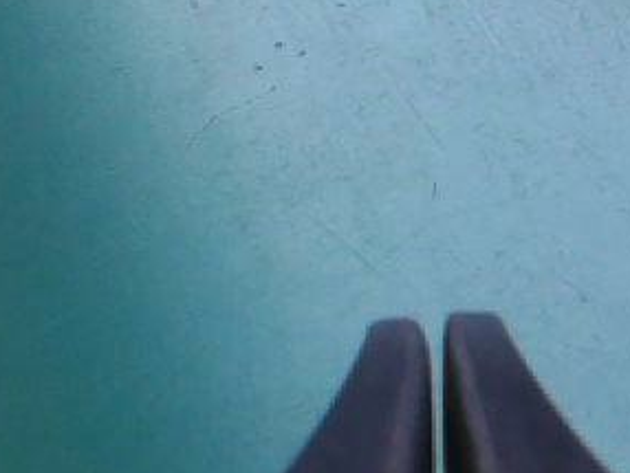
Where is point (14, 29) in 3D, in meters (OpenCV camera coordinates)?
(-0.118, -0.083, 0.440)

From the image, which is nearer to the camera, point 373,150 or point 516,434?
point 516,434

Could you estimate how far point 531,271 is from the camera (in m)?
0.330

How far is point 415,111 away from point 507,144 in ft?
0.119

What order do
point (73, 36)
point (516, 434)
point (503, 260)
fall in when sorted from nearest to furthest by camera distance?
point (516, 434), point (503, 260), point (73, 36)

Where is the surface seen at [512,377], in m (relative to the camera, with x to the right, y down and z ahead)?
(0.018, 0.013, 0.102)

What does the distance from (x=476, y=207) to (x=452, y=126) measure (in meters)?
0.037

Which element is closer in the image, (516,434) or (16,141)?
(516,434)

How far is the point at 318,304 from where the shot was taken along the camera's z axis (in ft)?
1.107

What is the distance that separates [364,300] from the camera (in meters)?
0.335

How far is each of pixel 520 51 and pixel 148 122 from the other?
0.449 feet

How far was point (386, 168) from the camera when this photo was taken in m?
0.365

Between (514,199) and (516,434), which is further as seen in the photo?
(514,199)

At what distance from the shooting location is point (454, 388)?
10.1 cm

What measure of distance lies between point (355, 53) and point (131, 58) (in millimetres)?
86

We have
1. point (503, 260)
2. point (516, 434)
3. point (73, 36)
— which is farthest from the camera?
point (73, 36)

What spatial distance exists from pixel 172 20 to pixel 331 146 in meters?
0.097

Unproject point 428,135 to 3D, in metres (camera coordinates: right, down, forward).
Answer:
(0.039, -0.035, 0.371)

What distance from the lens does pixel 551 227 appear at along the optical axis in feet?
1.112

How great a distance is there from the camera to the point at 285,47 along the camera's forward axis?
40.9 cm

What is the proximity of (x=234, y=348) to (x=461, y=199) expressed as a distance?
8.6 cm

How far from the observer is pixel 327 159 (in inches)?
14.63

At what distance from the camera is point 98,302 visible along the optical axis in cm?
35.3
